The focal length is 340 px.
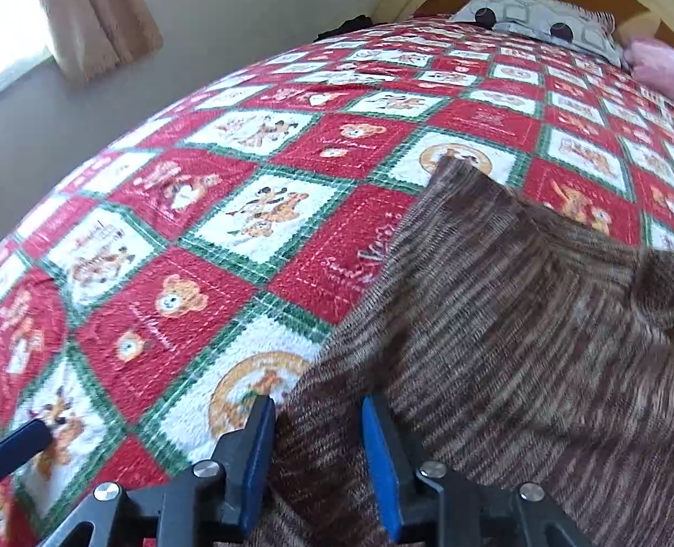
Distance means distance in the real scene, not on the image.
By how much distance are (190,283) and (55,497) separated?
0.142m

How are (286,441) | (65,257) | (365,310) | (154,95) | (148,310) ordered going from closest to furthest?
(286,441) → (365,310) → (148,310) → (65,257) → (154,95)

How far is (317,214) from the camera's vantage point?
0.637 feet

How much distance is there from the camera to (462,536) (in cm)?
4.8

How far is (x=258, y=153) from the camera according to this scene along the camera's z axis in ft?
0.877

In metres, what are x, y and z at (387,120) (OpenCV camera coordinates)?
(0.044, -0.133, 0.268)

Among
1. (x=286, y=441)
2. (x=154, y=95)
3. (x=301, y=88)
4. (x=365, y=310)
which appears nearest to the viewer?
(x=286, y=441)

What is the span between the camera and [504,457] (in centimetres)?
9.0

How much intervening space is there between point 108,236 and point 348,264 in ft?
0.664

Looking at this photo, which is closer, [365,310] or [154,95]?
[365,310]

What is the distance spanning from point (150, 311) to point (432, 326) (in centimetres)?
14.6

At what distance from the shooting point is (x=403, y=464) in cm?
7.4

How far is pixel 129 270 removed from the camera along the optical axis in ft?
0.639

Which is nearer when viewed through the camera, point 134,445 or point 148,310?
point 134,445

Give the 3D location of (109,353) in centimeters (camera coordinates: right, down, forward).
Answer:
(-12.3, 4.0, 14.9)

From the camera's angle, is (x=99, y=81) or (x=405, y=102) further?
(x=99, y=81)

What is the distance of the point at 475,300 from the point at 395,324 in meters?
0.035

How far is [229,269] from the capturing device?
178 millimetres

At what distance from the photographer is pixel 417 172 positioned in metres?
0.206

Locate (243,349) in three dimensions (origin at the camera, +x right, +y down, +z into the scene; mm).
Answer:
(-41, 33, 141)

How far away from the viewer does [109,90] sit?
918 mm

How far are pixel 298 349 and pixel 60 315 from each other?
181 mm

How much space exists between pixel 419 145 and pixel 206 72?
1.428m
